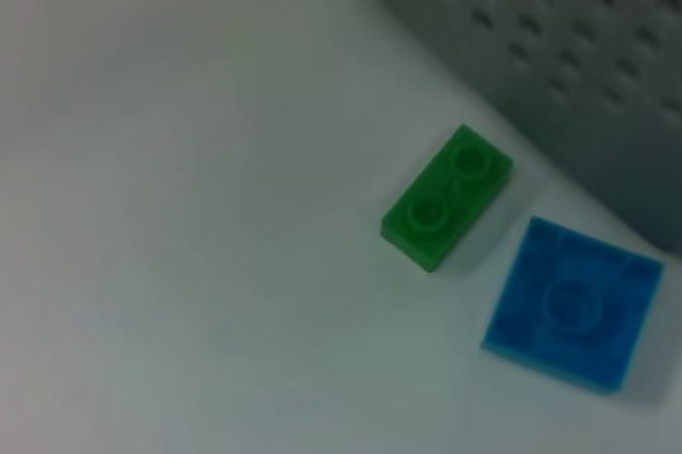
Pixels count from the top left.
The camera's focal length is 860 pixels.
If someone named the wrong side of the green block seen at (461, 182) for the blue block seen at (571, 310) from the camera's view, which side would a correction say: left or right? Right.
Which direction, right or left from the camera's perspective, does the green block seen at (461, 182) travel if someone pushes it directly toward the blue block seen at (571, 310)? Right.
